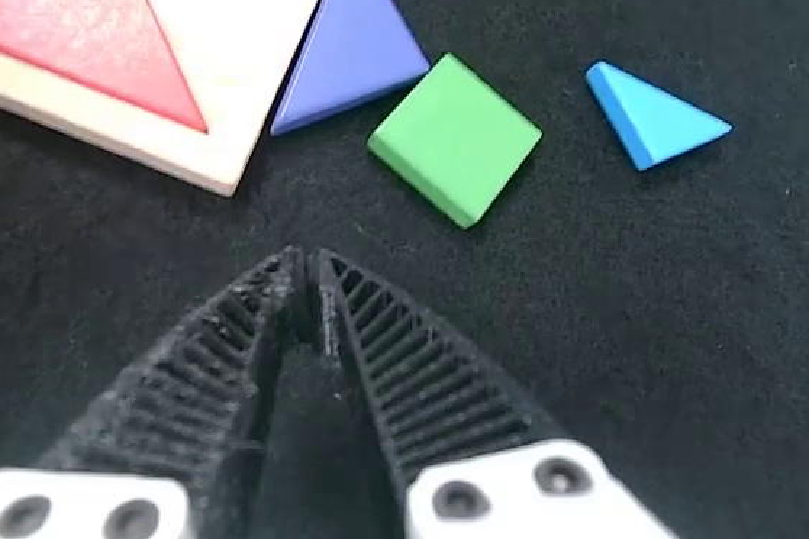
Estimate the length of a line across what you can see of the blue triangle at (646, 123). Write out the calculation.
Physical size: about 2.4 cm
Edge pixels: (629, 159), (664, 90)
Apparent size = sqrt((664 - 629)^2 + (159 - 90)^2) = 77 px
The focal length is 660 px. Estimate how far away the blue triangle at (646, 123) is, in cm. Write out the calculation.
Depth = focal length * physical size / apparent size = 660 * 2.4 / 77 = 20.6 cm
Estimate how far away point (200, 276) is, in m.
0.15
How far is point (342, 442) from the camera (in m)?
0.15
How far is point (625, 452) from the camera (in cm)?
16.8
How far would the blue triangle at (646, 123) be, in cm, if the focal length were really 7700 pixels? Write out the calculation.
Depth = focal length * physical size / apparent size = 7700 * 2.4 / 77 = 240.0 cm
